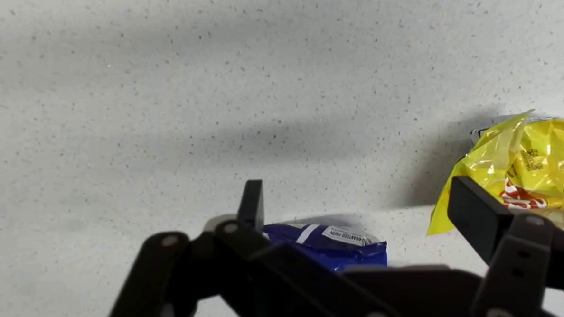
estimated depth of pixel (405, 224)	333 millimetres
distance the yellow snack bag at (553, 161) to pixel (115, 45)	338 millimetres
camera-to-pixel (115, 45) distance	249 millimetres
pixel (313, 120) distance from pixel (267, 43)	70 millimetres
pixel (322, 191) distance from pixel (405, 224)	91 millimetres
